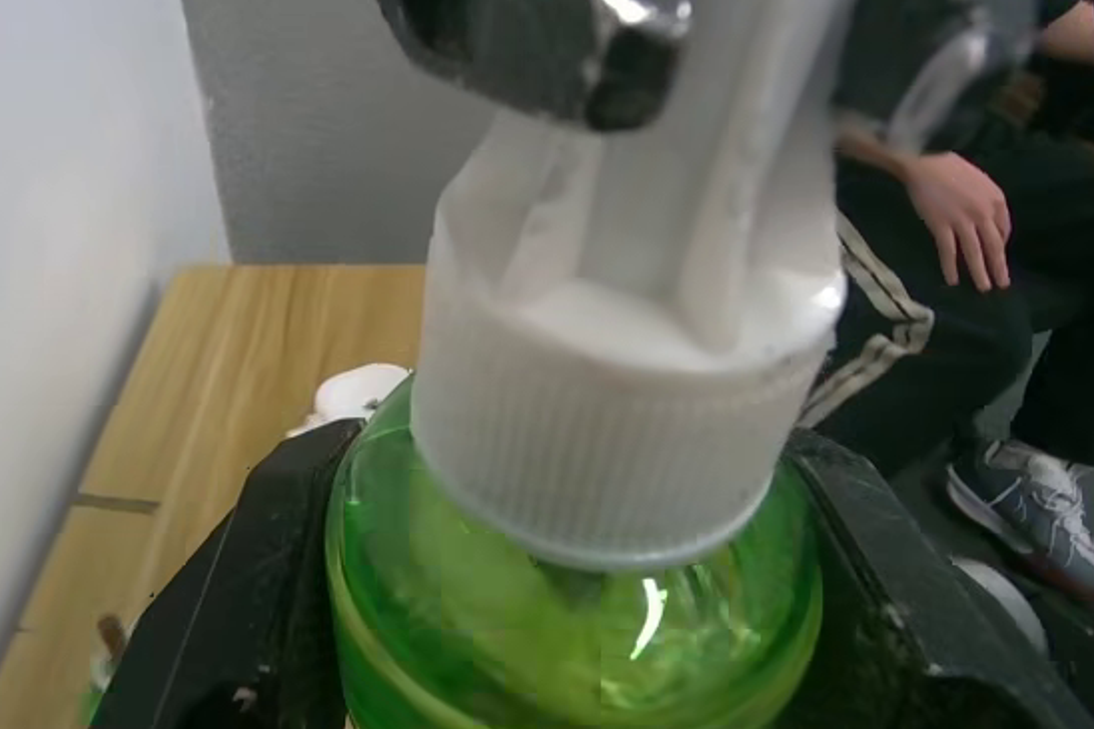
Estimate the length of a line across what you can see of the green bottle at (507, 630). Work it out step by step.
Physical span ≈ 3.9 cm
Edge pixels: (330, 592), (793, 692)
Span in pixels = sqrt((793 - 330)^2 + (692 - 592)^2) = 474 px
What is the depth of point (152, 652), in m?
0.058
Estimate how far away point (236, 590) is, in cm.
6.1
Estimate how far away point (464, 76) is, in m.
0.053
